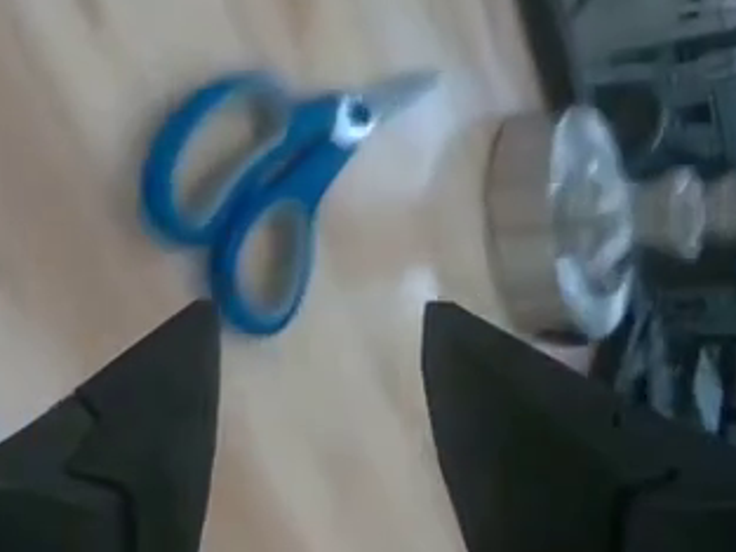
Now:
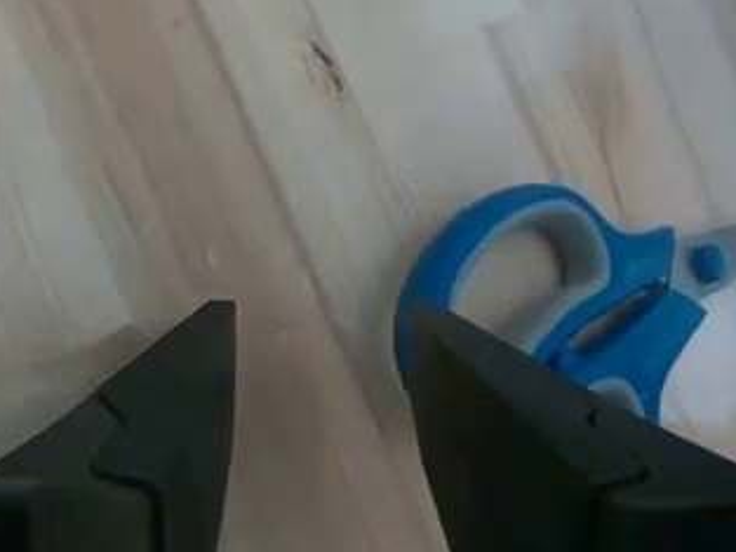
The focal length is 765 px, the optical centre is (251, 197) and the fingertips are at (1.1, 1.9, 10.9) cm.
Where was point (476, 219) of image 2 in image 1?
[194, 109]
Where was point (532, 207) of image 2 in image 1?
[234, 95]
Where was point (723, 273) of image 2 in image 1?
[373, 117]
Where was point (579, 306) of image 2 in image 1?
[265, 155]
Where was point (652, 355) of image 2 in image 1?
[316, 179]
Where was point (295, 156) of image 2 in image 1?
[69, 74]
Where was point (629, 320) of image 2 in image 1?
[301, 158]
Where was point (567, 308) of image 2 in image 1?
[257, 157]
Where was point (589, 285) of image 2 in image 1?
[274, 137]
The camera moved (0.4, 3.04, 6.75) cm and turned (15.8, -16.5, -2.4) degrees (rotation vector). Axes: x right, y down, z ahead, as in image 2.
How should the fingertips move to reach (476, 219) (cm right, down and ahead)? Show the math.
Same point in image 1: (194, 109)
Lens distortion: small
Without the rotation = (194, 109) rotated by (-15.8, 16.5, 2.4) degrees = (418, 326)
Disparity in y = 326 - 219 = 107 px
Pixels from centre = 326 - 197 = 129 px
Depth = (focal length · move down - pixels from centre · move ahead) / disparity = (765 · 3.04 - 129 · 6.75) / 107 = (2325.6 - 870.75) / 107 = 1454.85 / 107 = 13.6 cm
Right of the camera = (x - centre x) · depth / focal length = (476 - 251) · 13.6 / 765 = 4.0 cm
Down from the camera = (y - centre y) · depth / focal length = (219 - 197) · 13.6 / 765 = 0.4 cm
Offset = (right, down, depth) - fingertips = (4.0, 0.4, 13.6) - (1.1, 1.9, 10.9) = (2.9, -1.5, 2.7) cm
Is that point where the fingertips would close? no
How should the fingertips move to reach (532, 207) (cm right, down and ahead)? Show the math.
Same point in image 1: (234, 95)
Lens distortion: small
Without the rotation = (234, 95) rotated by (-15.8, 16.5, 2.4) degrees = (461, 313)
Disparity in y = 313 - 207 = 106 px
Pixels from centre = 313 - 197 = 116 px
Depth = (focal length · move down - pixels from centre · move ahead) / disparity = (765 · 3.04 - 116 · 6.75) / 106 = (2325.6 - 783) / 106 = 1542.6 / 106 = 14.6 cm
Right of the camera = (x - centre x) · depth / focal length = (532 - 251) · 14.6 / 765 = 5.4 cm
Down from the camera = (y - centre y) · depth / focal length = (207 - 197) · 14.6 / 765 = 0.2 cm
Offset = (right, down, depth) - fingertips = (5.4, 0.2, 14.6) - (1.1, 1.9, 10.9) = (4.3, -1.7, 3.7) cm
Is that point where the fingertips would close? no
